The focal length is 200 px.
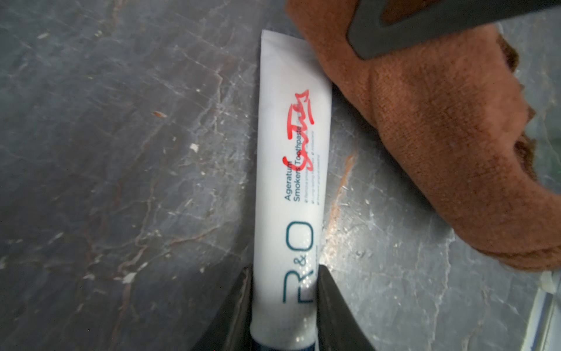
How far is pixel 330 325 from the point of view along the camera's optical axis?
66 millimetres

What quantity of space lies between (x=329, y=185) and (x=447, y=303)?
0.337 ft

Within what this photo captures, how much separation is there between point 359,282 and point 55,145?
17.0 cm

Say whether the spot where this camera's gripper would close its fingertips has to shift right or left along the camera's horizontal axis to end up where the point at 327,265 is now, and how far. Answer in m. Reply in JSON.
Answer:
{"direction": "right", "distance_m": 0.026}

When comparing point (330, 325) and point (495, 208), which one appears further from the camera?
point (495, 208)

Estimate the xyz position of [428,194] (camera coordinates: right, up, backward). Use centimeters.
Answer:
(8.3, -1.2, -11.1)

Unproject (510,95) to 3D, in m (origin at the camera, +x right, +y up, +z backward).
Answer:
(0.095, 0.029, -0.081)

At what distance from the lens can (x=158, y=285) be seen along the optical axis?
0.092 metres

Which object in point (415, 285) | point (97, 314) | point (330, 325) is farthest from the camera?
point (415, 285)

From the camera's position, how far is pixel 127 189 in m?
0.097

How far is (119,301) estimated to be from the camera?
0.088m

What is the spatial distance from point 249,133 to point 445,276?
15.0cm

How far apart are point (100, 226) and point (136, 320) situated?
0.043 meters

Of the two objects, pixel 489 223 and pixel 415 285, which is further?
pixel 415 285

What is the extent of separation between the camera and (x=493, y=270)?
0.443 ft

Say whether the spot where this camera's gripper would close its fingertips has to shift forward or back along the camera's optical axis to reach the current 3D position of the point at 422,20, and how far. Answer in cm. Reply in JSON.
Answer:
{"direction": "back", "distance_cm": 2.0}

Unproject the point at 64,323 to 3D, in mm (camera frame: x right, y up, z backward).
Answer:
(-92, -60, -83)

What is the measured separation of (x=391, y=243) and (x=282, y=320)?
0.082 m

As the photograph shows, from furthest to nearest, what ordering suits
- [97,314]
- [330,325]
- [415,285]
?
1. [415,285]
2. [97,314]
3. [330,325]

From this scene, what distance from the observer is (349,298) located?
0.111 meters

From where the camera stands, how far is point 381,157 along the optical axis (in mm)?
132

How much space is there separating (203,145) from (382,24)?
3.96 inches

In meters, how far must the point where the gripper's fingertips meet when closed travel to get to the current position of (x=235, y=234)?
0.032

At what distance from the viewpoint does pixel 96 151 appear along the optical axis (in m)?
0.097

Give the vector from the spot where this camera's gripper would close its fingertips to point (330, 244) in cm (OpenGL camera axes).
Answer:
(2.8, 1.1, -1.8)

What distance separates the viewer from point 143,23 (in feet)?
0.372

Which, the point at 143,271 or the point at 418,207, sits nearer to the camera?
the point at 143,271
